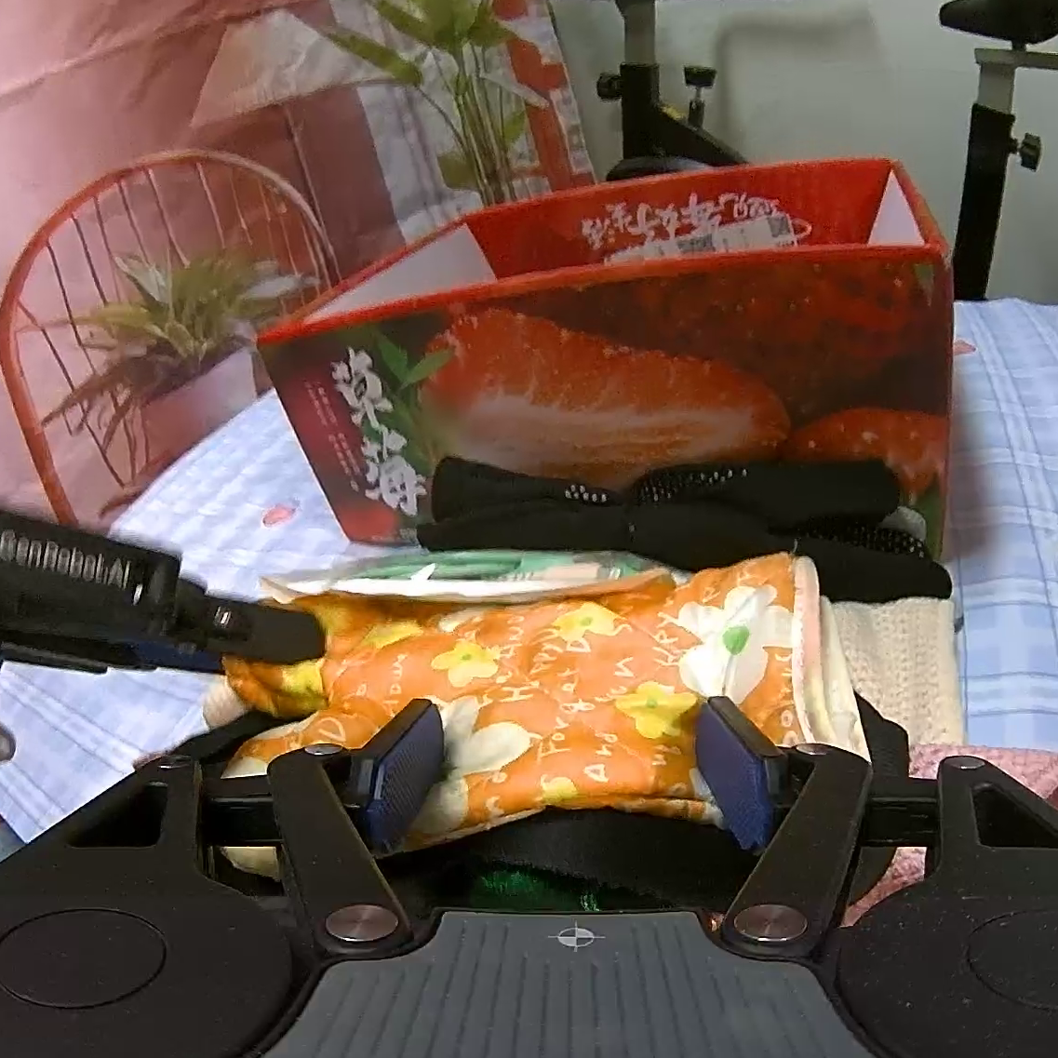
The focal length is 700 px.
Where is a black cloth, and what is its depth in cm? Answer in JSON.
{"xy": [690, 516], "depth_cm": 25.1}
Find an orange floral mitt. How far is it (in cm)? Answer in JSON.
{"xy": [566, 702], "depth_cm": 14.9}
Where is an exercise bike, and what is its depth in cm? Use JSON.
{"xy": [680, 147], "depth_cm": 100.5}
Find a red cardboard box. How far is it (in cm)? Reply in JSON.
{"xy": [612, 332], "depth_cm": 23.9}
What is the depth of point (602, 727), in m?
0.141
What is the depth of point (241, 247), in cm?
65.4
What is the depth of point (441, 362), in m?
0.274
